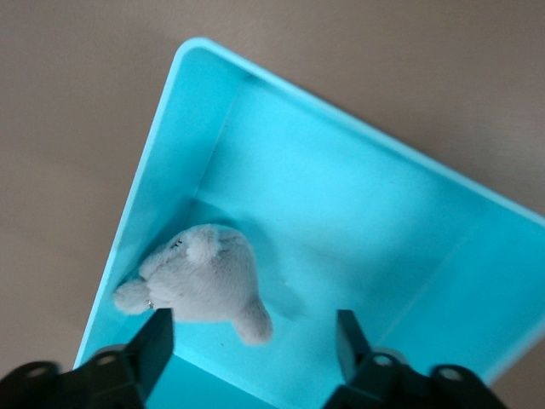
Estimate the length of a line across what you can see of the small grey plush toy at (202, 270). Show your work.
Actual span ~ 7.9 cm
Edge pixels: (190, 322), (214, 224)
Span in the image = sqrt((214 - 190)**2 + (322 - 224)**2) = 101 px
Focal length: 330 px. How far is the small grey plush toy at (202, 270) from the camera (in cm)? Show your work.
Depth = focal length * actual span / span in the image = 330 * 7.9 / 101 = 25.8 cm
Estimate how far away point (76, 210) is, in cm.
32.6
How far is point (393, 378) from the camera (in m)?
0.100
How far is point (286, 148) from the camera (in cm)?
27.3
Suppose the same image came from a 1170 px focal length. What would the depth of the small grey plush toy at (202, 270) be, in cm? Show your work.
Depth = focal length * actual span / span in the image = 1170 * 7.9 / 101 = 91.5 cm
